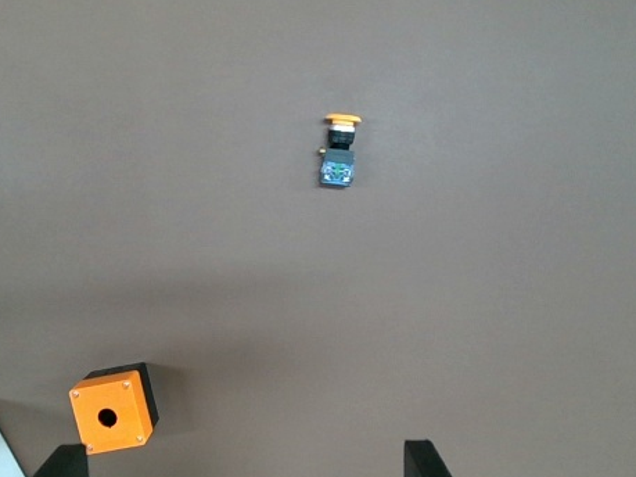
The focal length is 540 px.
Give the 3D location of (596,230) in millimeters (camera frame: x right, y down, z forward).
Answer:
(319, -8, 637)

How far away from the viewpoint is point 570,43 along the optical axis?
61.6 centimetres

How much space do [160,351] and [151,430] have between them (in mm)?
91

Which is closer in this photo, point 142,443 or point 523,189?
point 142,443

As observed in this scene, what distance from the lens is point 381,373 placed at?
0.644 meters

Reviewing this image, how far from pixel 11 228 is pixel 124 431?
0.896 feet

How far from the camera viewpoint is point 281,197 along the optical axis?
2.032ft

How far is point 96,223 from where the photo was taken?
614 mm

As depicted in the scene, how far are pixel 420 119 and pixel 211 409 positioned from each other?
0.421 metres

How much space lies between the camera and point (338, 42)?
0.606 metres

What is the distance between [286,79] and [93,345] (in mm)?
388

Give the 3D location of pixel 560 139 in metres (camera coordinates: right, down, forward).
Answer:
(0.272, -0.111, 0.626)

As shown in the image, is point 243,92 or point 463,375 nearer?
point 243,92

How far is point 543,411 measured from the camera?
2.152 feet

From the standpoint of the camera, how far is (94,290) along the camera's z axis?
62.0 centimetres

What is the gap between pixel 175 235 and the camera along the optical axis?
2.029ft

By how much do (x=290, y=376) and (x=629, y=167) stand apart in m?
0.458

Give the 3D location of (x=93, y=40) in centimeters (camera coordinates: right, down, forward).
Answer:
(-25.4, -22.3, 59.4)

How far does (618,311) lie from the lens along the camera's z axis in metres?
0.648

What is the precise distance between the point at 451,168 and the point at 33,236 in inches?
19.39

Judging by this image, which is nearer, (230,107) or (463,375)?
(230,107)
